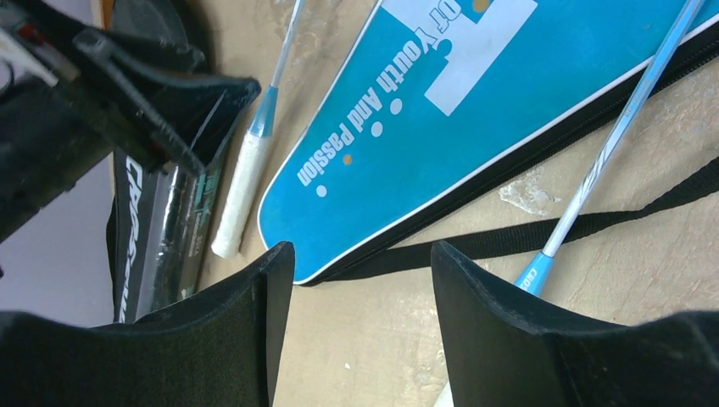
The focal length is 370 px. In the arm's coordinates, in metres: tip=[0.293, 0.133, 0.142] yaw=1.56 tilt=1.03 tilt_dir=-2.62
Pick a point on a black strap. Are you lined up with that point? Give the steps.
Black strap: pixel (522, 237)
Spot straight below the gripper: (489, 221)
Offset right in the picture ~ 0.022 m
Offset up in the picture ~ -0.010 m
Picture right, in the arm's axes = (cos(yaw), sin(yaw)) = (cos(1.56), sin(1.56)) = (0.011, 1.000)
Picture up, in the arm's axes = (-sin(yaw), cos(yaw)) = (-1.000, 0.011)
Move = offset right * picture right + offset up * picture up = 0.022 * (0.011, 1.000) + (-0.010) * (-1.000, 0.011) = (0.010, 0.022) m
New position = tip + move = (0.293, 0.133) + (0.010, 0.022) = (0.303, 0.155) m
Distance to move = sqrt(0.010**2 + 0.022**2) = 0.024 m
Lined up (within 0.02 m)? 0.024 >= 0.02, so no
